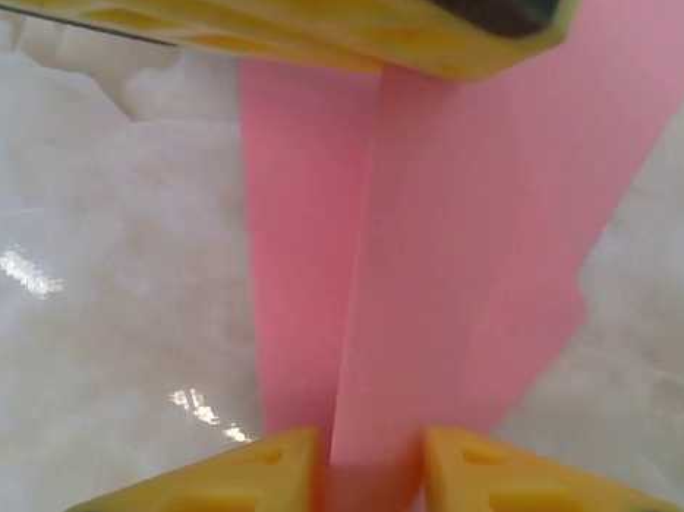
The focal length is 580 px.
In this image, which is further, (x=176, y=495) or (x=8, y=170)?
(x=8, y=170)

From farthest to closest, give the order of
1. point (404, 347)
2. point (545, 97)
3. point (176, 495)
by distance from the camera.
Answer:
1. point (545, 97)
2. point (404, 347)
3. point (176, 495)

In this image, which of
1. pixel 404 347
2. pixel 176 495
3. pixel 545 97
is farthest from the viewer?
pixel 545 97

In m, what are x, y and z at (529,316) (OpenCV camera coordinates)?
(0.039, 0.013, 0.119)

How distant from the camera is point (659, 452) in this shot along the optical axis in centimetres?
11.6

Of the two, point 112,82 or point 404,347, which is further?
point 112,82

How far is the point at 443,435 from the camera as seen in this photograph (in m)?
0.086

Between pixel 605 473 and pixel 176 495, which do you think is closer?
pixel 176 495

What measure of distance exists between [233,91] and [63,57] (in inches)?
1.57

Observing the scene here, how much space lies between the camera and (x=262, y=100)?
134mm

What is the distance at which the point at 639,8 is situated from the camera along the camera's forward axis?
0.145m

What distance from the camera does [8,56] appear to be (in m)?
0.134

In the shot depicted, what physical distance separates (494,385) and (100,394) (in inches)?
3.02

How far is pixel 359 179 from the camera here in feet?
0.416

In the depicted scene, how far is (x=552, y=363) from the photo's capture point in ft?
0.397

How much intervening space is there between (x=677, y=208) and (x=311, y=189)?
0.089 m

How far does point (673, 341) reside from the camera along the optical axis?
0.408ft

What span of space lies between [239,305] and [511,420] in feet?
0.198

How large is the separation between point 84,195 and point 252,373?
2.08 inches

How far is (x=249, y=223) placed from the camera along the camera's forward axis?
0.411ft

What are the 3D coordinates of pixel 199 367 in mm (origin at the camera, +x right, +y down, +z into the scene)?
(-28, 22, 115)

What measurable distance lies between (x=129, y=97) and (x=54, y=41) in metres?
0.023

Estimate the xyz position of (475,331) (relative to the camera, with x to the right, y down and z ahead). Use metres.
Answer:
(0.027, 0.015, 0.114)
